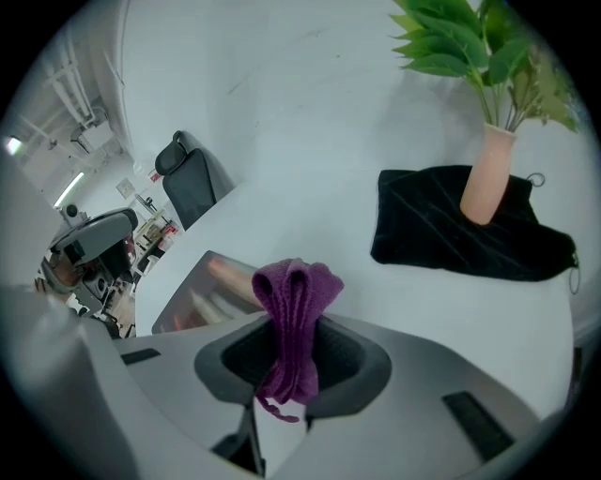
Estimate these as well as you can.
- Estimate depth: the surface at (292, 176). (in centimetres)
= 41.0
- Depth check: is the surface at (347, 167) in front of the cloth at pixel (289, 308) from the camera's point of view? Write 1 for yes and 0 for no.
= 0
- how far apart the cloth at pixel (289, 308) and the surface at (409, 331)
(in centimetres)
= 11.4
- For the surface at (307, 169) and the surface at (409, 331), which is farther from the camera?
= surface at (307, 169)
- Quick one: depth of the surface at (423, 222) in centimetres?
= 15.5
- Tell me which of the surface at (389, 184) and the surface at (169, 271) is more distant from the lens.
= surface at (169, 271)
